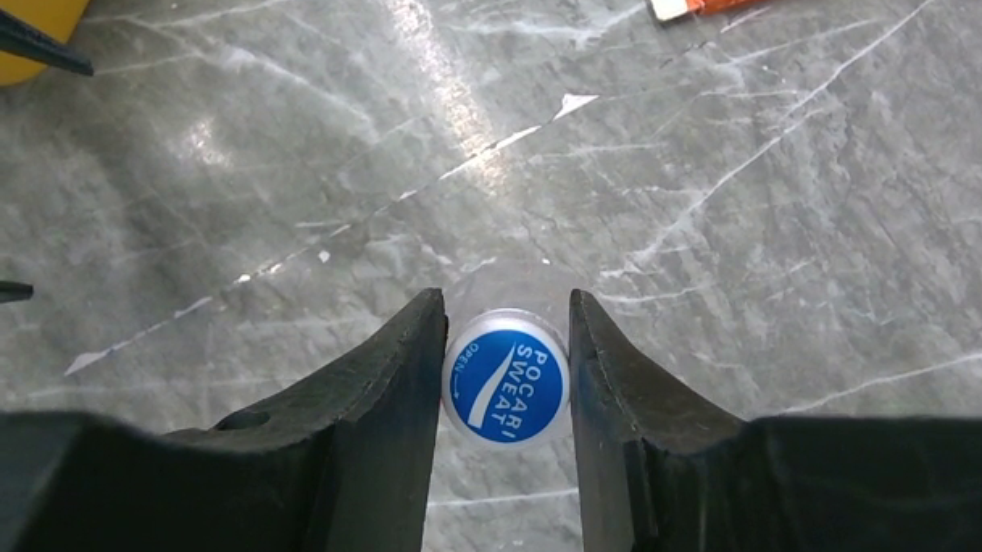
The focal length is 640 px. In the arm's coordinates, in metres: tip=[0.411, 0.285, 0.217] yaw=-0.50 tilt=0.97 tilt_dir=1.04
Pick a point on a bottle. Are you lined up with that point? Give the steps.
Bottle: at (507, 360)
Where the gripper would land if lowered vertically: (505, 305)
Offset right in the image ≈ 0.001 m
Offset up in the image ≈ -0.010 m
Image right, in the arm's axes = (cos(yaw), sin(yaw)) = (cos(-0.50), sin(-0.50)) = (0.878, -0.479)
Image up, in the arm's axes = (-sin(yaw), cos(yaw)) = (0.479, 0.878)
Move = offset right × image right + offset up × image up = 0.001 × (0.878, -0.479) + (-0.010) × (0.479, 0.878) = (-0.004, -0.009) m
New position = tip + move = (0.411, 0.285) + (-0.004, -0.009) = (0.407, 0.276) m
Distance to move = √((-0.004)² + (-0.009)²) = 0.010 m
Lined up (within 0.02 m)? 0.010 < 0.02, so yes
